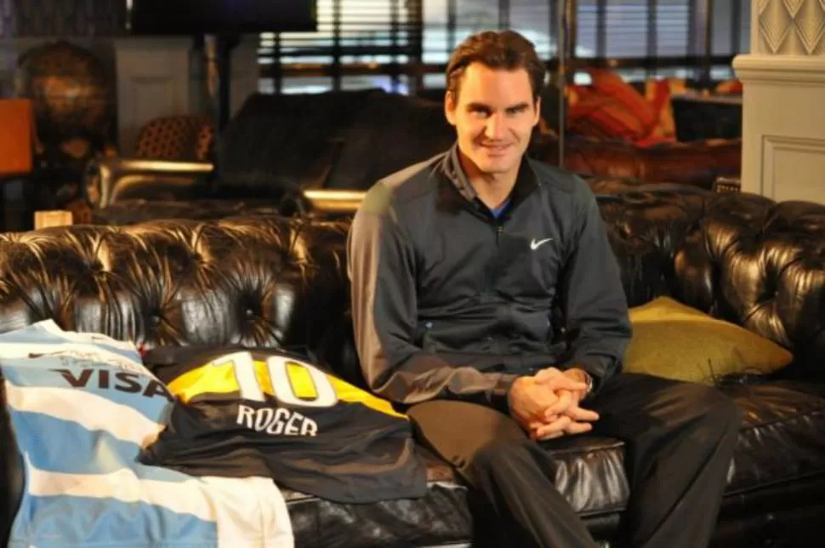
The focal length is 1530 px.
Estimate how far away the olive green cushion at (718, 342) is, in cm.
346.3
